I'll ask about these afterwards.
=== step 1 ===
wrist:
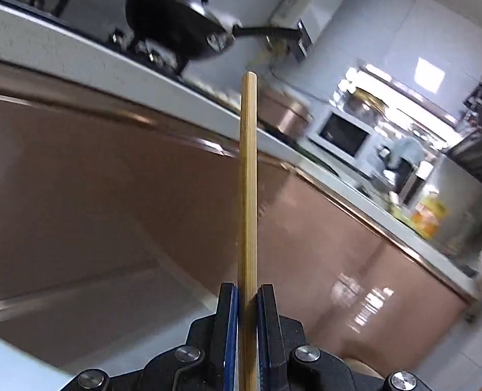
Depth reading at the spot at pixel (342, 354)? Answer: Roughly 1098 mm.
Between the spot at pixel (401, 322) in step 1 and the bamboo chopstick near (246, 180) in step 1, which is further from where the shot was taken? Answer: The spot at pixel (401, 322) in step 1.
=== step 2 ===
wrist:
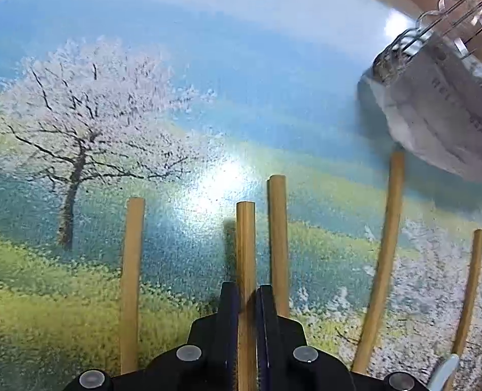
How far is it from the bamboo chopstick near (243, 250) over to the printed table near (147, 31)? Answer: Roughly 139 mm.
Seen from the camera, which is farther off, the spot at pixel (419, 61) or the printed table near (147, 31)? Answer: The printed table near (147, 31).
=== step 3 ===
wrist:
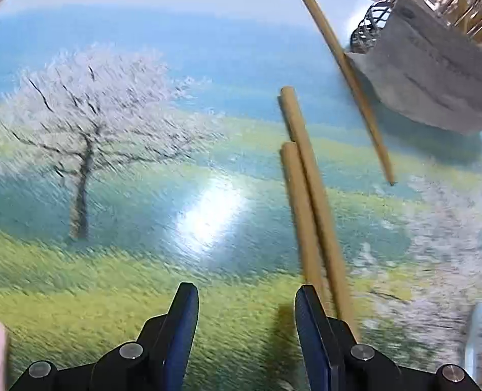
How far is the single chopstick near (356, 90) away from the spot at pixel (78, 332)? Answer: Roughly 211 mm.
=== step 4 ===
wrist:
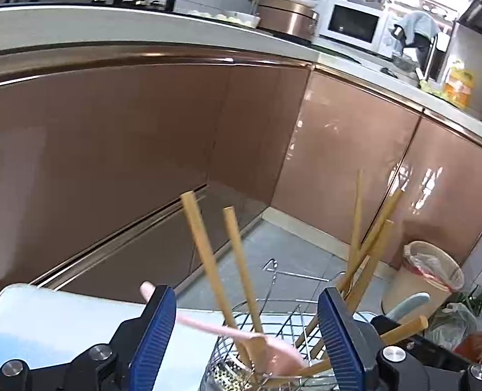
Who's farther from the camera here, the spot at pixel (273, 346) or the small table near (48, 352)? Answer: The small table near (48, 352).
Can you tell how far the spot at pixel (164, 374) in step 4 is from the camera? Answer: Roughly 308 mm.
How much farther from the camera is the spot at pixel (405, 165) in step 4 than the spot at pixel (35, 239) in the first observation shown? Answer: 697 mm.
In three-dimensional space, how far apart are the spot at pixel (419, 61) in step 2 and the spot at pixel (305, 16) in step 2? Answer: Roughly 100 mm.
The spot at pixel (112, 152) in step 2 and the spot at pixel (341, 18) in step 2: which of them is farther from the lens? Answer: The spot at pixel (341, 18) in step 2.
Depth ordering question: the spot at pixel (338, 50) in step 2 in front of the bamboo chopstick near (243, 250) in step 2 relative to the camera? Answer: No.
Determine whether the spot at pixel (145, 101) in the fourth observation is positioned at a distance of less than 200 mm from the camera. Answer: No.
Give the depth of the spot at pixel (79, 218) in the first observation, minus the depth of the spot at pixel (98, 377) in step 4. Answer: 348 mm.
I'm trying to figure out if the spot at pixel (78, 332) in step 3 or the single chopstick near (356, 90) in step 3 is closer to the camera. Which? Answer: The spot at pixel (78, 332) in step 3.
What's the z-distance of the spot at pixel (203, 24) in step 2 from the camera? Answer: Roughly 175 mm.
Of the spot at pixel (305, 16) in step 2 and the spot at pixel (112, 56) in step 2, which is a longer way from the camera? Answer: The spot at pixel (305, 16) in step 2.
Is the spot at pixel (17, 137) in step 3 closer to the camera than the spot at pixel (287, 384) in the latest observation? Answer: Yes.
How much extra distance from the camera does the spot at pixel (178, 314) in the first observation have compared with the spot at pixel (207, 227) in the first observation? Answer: Roughly 284 mm.
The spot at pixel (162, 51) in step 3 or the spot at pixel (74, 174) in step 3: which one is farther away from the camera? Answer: The spot at pixel (162, 51) in step 3.
